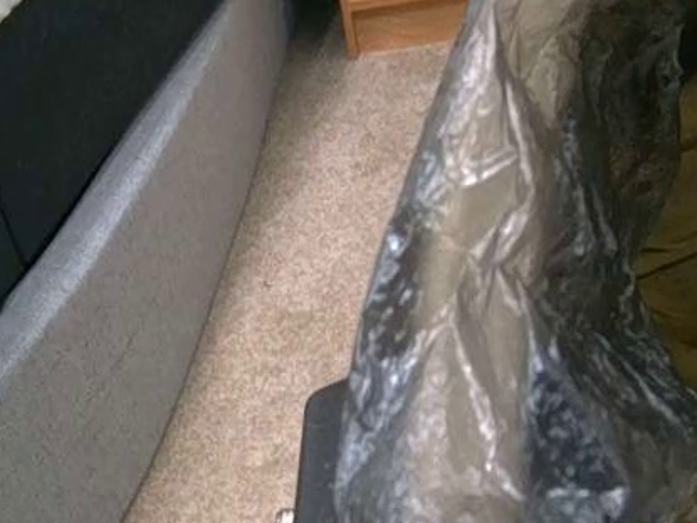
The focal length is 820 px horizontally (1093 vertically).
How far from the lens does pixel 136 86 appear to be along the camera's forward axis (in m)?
0.700

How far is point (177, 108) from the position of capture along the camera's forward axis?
28.89 inches

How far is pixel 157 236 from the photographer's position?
0.689 metres

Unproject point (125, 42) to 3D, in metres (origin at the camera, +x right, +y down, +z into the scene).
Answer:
(-0.184, -0.135, 0.687)

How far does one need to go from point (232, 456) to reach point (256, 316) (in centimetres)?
14.0

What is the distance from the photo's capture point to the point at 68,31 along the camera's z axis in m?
0.615

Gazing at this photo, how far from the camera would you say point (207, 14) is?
82.8cm

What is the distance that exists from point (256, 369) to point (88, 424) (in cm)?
19.7

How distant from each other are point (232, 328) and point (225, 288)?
0.051 metres

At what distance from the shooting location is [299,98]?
1.089 metres

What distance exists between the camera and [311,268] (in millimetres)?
853

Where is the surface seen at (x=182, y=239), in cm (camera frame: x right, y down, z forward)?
(-14.8, -1.4, 73.9)

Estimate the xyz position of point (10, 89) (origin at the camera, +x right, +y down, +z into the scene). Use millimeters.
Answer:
(-226, -86, 555)

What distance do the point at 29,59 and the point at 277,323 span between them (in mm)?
315

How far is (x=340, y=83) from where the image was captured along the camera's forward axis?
3.602 feet

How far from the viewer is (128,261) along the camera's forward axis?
64.4 cm

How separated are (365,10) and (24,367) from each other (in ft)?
2.532
